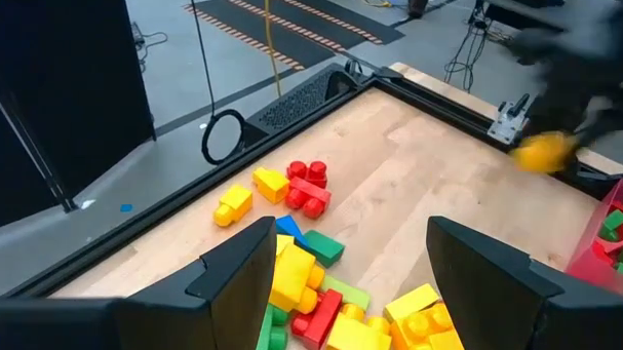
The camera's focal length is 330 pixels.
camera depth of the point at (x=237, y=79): 225.6 cm.
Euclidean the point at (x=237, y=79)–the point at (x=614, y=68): 219.8 cm.
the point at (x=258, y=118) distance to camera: 109.1 cm.
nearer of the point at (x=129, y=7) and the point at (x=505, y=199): The point at (x=505, y=199).
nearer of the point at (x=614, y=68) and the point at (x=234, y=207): The point at (x=614, y=68).
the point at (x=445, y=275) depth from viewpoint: 9.0 cm.
